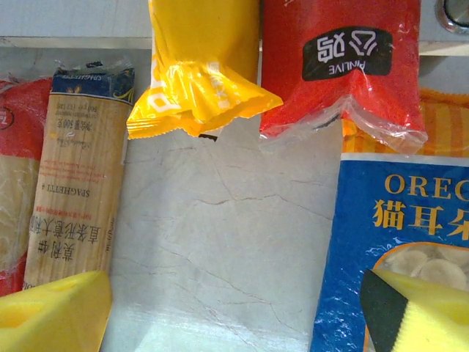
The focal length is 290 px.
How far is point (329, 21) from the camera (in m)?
0.129
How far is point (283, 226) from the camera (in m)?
0.229
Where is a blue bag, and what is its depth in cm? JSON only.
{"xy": [396, 243], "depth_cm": 16.8}
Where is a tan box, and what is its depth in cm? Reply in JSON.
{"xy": [81, 184], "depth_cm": 24.2}
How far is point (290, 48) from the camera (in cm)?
14.0
